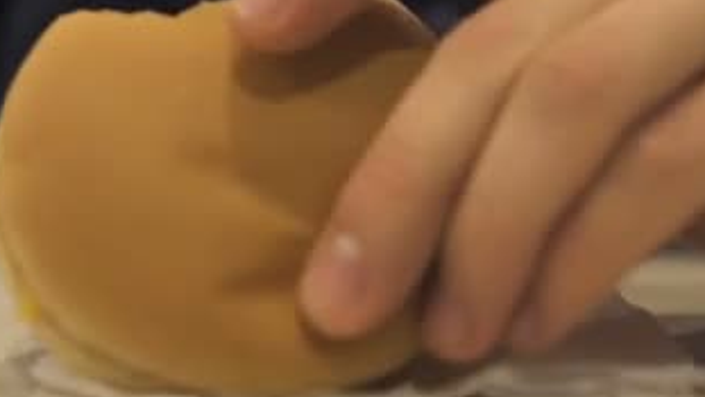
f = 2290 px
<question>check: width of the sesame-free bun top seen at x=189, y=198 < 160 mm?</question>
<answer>Yep.</answer>
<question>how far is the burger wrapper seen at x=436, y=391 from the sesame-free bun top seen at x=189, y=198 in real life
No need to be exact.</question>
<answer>~66 mm.</answer>
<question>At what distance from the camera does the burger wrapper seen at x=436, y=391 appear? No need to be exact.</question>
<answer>~483 mm.</answer>
